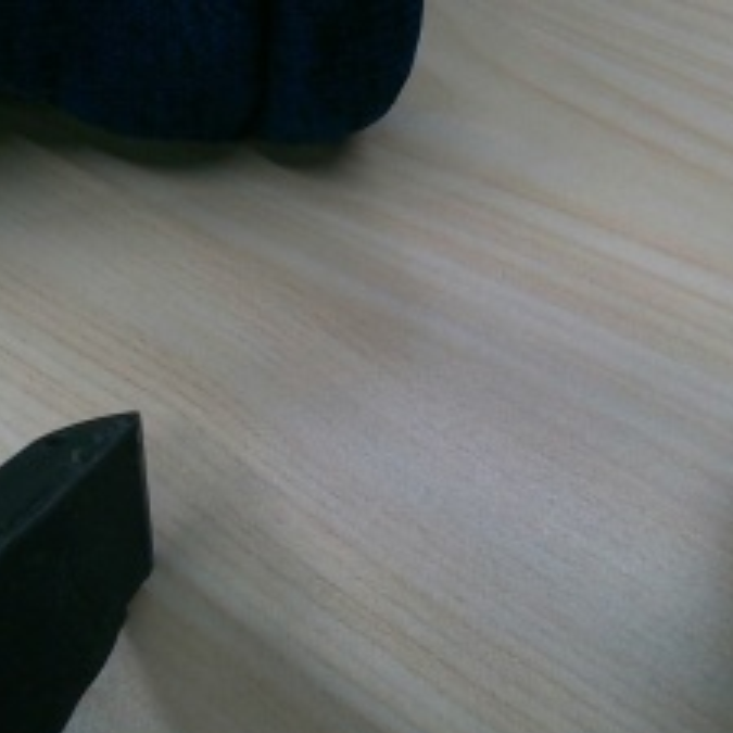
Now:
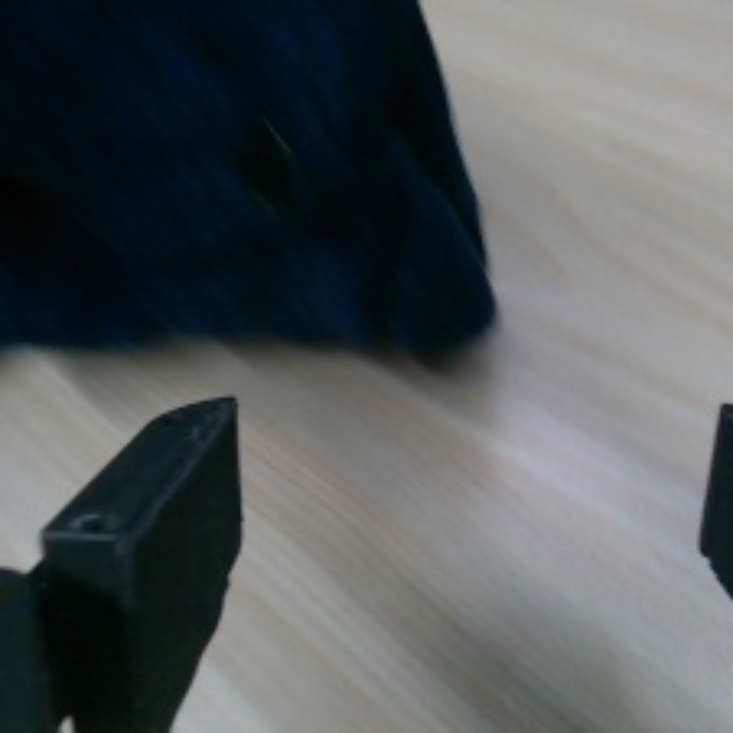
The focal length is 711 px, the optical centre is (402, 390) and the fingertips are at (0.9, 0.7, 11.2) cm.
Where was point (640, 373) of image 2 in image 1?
[550, 202]
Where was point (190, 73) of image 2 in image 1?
out of view
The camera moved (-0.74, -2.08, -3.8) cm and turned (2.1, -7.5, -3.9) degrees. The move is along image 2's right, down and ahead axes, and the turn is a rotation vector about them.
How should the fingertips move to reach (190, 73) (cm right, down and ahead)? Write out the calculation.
Match in image 1: out of view, so can't triangulate
Depth by eye ≈ 12.9 cm
Right of the camera = (x - centre x) · depth / focal length = (190 - 402) · 12.9 / 711 = -3.8 cm
Down from the camera = (y - centre y) · depth / focal length = (73 - 390) · 12.9 / 711 = -5.8 cm
From the fingertips = (right, down, depth) - fingertips = (-3.8, -5.8, 12.9) - (0.9, 0.7, 11.2) = (-4.7, -6.5, 1.7) cm
Between the fingers? no
